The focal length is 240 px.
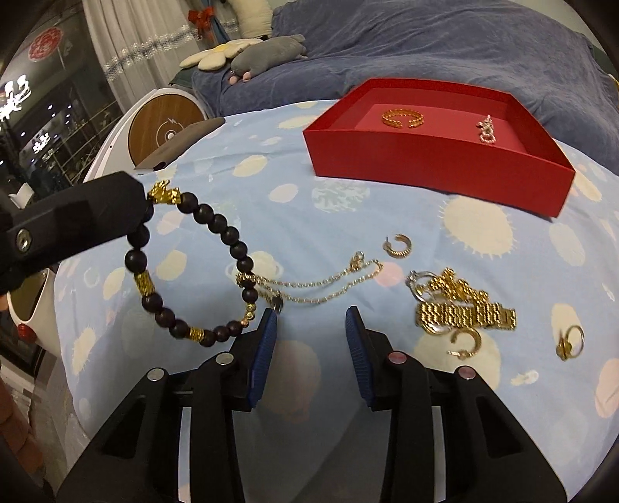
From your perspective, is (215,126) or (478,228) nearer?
(478,228)

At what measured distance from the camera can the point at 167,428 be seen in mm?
47

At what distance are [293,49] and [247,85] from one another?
37.3 cm

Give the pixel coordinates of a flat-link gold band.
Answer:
(464, 315)

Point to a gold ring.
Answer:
(568, 343)

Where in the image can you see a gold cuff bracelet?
[402, 118]

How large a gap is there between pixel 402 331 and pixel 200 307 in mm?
136

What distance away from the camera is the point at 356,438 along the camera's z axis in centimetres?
8.6

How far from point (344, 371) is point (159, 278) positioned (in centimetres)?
18.0

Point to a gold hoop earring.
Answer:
(398, 246)

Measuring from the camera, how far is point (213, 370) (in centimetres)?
6.9

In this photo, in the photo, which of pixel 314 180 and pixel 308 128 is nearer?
pixel 308 128

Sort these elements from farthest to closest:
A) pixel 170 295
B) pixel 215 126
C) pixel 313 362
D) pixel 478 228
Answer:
pixel 215 126 → pixel 170 295 → pixel 478 228 → pixel 313 362

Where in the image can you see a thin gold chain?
(321, 284)

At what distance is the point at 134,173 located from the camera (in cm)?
43.9

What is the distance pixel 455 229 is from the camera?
0.149m

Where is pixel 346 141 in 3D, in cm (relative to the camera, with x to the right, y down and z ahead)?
(3.0, -9.1, 18.1)

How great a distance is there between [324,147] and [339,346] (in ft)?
0.528

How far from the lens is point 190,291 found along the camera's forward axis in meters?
0.170

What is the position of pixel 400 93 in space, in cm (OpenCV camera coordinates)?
(14.8, -25.6, 30.6)

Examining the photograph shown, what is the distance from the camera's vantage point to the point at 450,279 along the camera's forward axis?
0.127 meters

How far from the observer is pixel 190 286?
17.3 cm
